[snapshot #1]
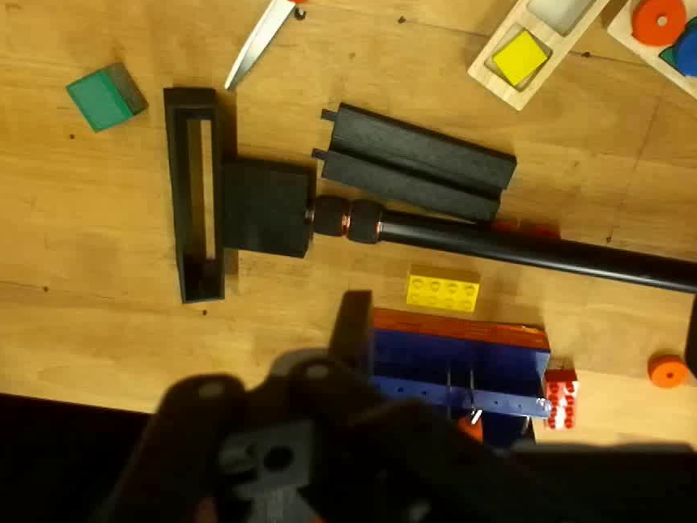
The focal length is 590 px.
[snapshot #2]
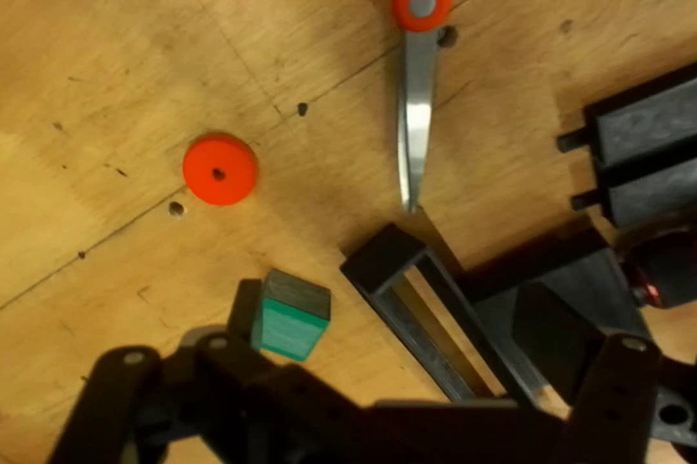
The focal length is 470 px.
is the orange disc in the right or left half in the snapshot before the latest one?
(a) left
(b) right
b
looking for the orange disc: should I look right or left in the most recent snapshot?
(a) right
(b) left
b
